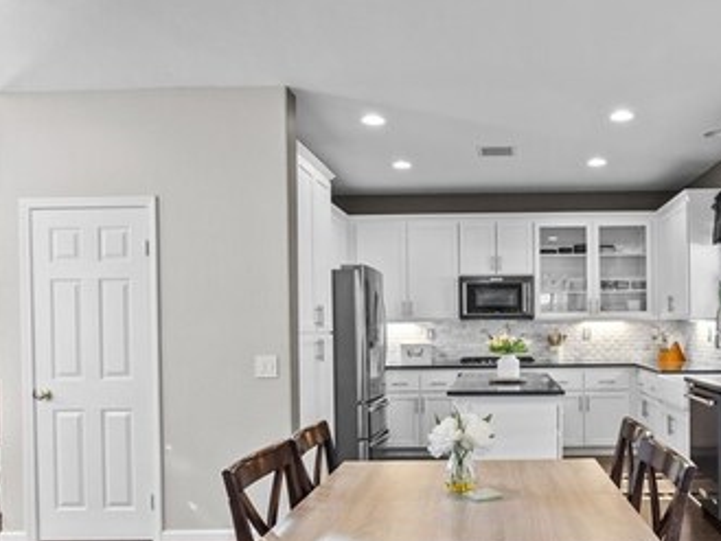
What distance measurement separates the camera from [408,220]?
7.37 m

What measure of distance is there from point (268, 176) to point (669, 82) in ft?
8.01

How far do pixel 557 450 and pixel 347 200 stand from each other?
401 cm

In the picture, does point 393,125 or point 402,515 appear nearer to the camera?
point 402,515

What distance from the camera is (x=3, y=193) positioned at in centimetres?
470

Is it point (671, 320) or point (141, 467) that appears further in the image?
point (671, 320)

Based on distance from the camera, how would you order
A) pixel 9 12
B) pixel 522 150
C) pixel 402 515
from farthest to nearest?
pixel 522 150 > pixel 9 12 > pixel 402 515

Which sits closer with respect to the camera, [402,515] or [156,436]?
[402,515]

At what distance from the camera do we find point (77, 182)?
461 cm

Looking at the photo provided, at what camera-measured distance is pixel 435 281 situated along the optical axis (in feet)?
23.9

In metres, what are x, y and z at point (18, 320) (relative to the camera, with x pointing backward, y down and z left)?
(-4.64, 0.32, 2.00)

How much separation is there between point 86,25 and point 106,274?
1.51 metres

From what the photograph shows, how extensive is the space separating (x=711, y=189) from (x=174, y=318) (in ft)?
15.1

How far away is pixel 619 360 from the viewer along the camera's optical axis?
7104 millimetres

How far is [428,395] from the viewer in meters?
7.02

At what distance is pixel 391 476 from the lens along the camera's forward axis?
8.16ft

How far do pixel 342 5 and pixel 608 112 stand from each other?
2.17 meters

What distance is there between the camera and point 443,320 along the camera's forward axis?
7.54 meters

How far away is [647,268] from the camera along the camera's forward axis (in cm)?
689

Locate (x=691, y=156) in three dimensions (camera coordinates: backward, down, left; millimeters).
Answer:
(-5646, -988, -2838)

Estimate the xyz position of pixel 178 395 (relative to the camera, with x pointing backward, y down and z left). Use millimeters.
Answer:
(-4393, 760, 1052)

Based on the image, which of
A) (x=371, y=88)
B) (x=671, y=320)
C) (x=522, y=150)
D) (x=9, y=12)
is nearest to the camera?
(x=9, y=12)

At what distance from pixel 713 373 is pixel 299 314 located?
10.3 ft
